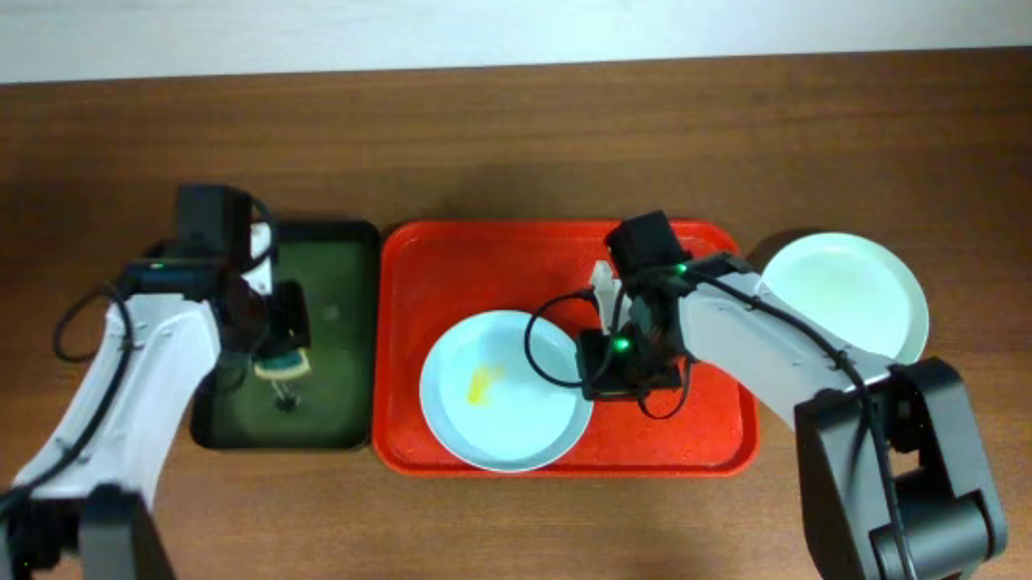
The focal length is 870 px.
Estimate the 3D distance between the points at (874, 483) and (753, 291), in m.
0.191
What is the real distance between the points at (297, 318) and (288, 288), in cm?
3.0
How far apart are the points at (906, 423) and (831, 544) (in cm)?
8.7
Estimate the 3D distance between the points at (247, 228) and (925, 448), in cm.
52.2
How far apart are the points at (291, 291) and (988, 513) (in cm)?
56.9
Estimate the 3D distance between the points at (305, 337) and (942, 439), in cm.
52.0
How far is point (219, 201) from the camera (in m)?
0.684
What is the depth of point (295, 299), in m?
0.797
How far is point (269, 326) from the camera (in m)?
0.766
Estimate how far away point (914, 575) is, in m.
0.482
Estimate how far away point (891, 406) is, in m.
0.513
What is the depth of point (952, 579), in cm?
50.9
